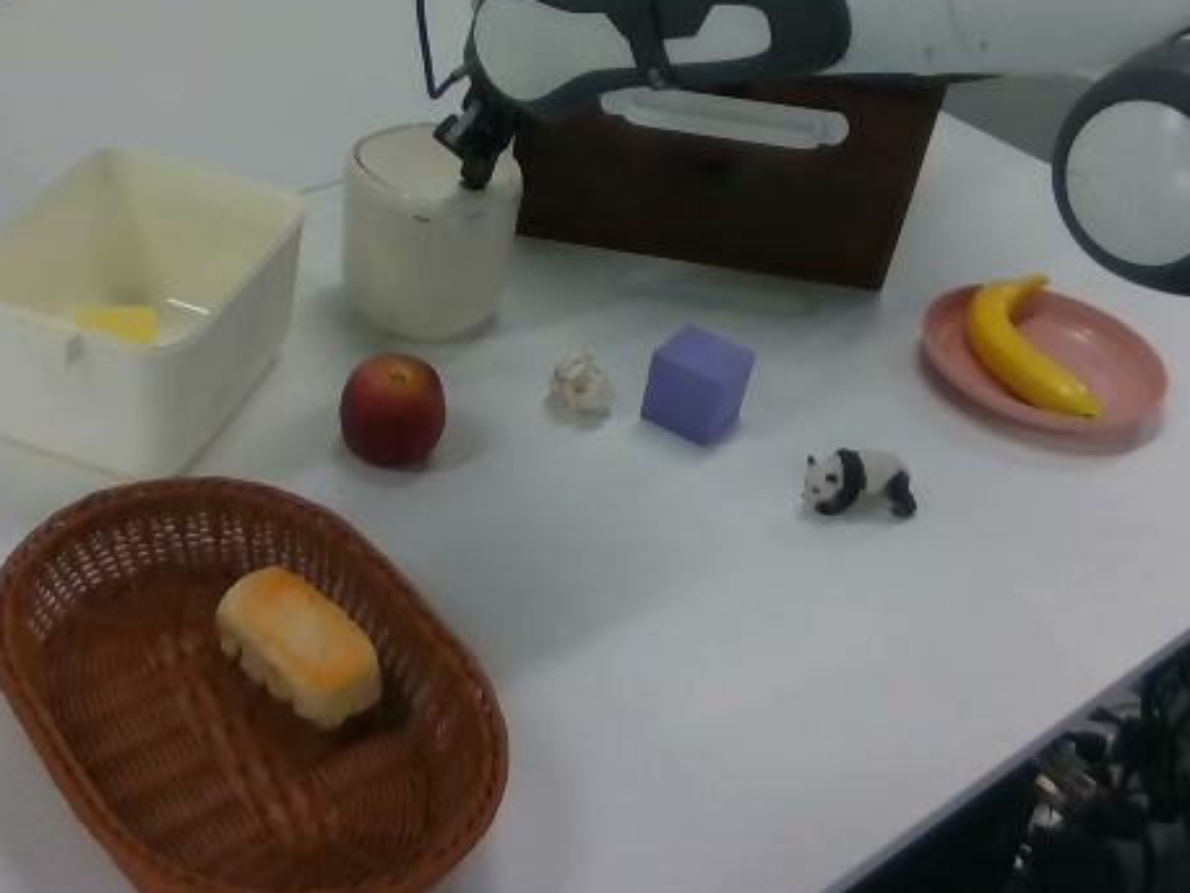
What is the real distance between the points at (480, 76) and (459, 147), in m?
0.05
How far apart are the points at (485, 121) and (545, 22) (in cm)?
25.4
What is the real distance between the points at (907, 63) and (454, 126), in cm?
41.8
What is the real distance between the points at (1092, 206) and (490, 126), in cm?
56.7
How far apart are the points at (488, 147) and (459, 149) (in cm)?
5.4
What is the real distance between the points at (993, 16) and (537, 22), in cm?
25.9
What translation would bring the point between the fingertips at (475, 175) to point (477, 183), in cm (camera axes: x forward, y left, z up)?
-0.9, -0.2, -0.7
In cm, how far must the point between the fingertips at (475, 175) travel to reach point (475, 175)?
2.2
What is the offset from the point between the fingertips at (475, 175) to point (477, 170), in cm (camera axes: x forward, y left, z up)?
-2.6, -0.1, 0.2
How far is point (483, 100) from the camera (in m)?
1.13
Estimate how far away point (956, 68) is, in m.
0.78
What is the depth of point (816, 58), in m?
0.79
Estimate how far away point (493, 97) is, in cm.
113.3
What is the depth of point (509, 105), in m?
1.15
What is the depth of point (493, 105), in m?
1.14
